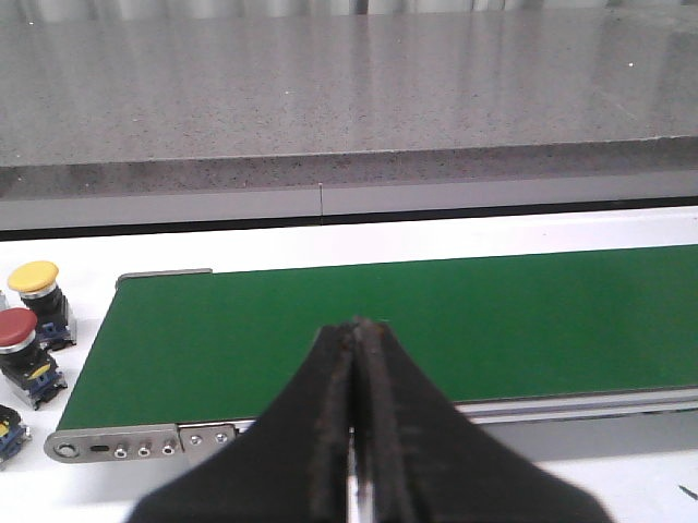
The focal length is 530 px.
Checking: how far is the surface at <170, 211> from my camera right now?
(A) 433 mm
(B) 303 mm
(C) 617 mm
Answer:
C
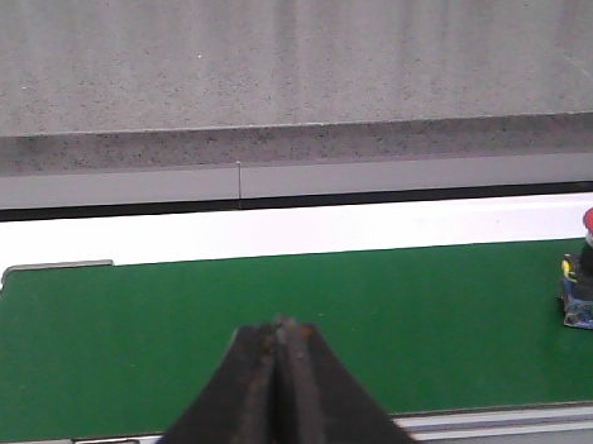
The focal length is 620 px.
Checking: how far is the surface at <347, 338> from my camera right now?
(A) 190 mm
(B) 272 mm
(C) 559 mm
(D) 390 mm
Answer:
D
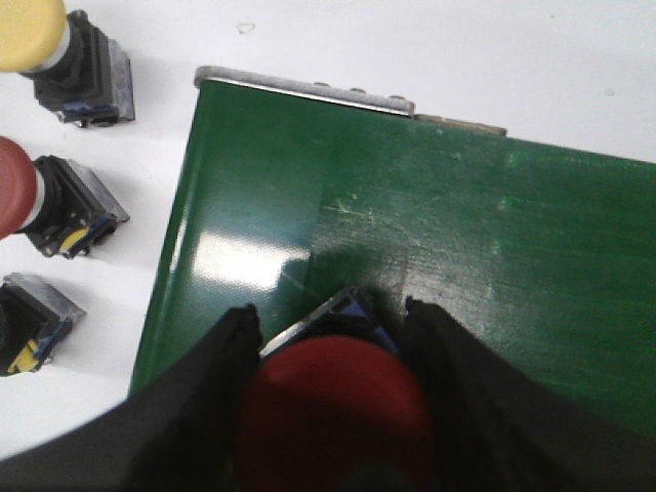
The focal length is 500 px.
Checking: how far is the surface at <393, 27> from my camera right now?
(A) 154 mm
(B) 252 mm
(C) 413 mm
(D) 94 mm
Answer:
B
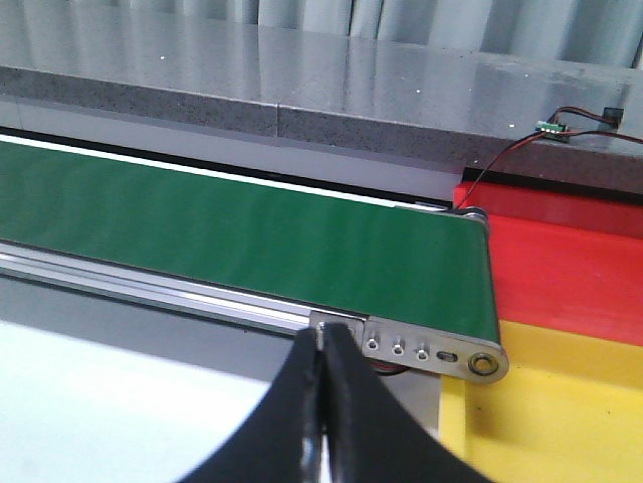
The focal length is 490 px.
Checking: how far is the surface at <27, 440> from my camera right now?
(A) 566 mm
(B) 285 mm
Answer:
B
